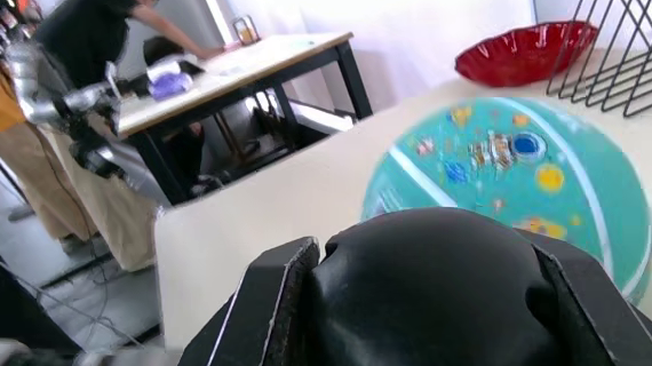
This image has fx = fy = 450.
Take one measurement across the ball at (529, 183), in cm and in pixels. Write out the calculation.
True size ≈ 13.4 cm
Edges: (397, 143), (650, 221)
Apparent size = √((650 - 397)² + (221 - 143)²) = 265 px
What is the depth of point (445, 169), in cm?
21.5
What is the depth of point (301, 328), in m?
0.078
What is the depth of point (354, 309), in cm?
6.9
